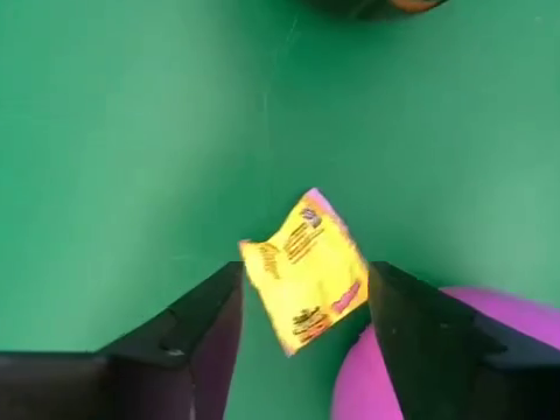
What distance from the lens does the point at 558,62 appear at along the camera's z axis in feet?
0.816

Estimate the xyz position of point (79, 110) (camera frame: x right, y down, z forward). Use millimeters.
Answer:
(-112, -56, 204)

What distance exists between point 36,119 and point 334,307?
199 mm

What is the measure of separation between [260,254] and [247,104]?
0.286 feet

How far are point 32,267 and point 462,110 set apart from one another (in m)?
0.275

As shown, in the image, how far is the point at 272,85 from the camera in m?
0.220

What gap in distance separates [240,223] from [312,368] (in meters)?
0.104

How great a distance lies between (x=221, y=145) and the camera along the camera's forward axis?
21.8 cm

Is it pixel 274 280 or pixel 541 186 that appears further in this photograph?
pixel 541 186

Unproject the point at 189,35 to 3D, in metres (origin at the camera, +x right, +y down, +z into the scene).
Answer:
(-0.051, -0.098, 0.210)

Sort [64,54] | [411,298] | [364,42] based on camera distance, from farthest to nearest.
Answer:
[364,42], [64,54], [411,298]

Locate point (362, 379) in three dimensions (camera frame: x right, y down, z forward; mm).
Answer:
(45, 93, 209)

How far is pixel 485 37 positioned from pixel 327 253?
166 millimetres

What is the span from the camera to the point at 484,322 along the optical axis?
0.068 m

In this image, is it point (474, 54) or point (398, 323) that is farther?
point (474, 54)

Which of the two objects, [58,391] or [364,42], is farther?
[364,42]

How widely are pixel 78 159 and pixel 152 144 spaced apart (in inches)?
1.65

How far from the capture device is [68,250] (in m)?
0.210

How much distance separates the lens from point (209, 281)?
9.0 centimetres

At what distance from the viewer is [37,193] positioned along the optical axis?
0.204 metres

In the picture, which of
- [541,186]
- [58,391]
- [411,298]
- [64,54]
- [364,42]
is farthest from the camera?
[541,186]

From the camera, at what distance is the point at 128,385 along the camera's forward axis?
0.042m

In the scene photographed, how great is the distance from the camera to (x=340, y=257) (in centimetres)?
22.4
